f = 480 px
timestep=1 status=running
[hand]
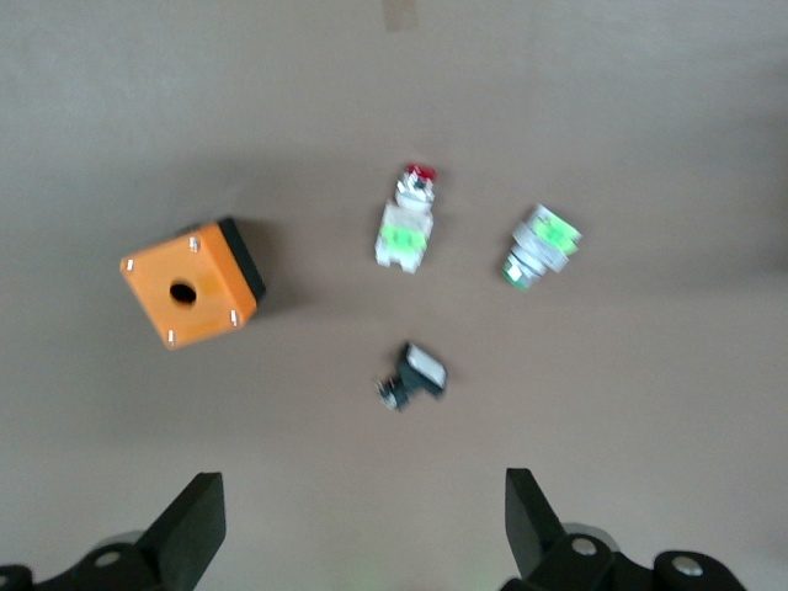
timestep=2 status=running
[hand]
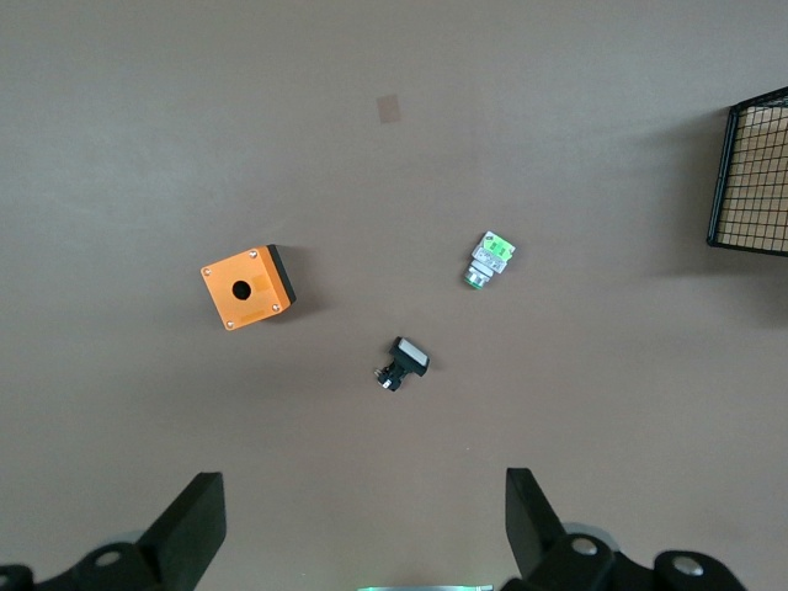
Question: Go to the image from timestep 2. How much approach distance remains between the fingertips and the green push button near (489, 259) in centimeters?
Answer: The forward offset of the green push button near (489, 259) from the gripper's fingertips along the approach axis is 39.3 cm.

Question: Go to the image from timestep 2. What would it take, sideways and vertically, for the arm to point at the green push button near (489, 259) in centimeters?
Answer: Before approaching the green push button near (489, 259), the arm must first move 11.5 cm to the right and 7.6 cm up.

